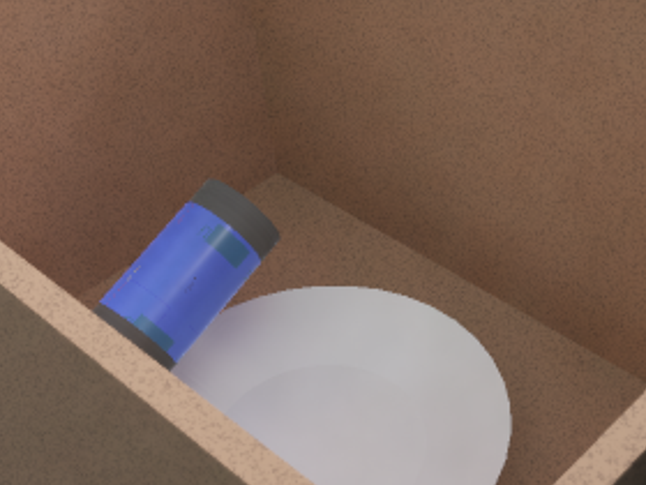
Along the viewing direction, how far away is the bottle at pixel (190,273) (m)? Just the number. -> 0.491
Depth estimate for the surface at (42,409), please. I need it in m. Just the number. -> 0.313
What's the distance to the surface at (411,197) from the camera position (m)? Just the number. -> 0.575
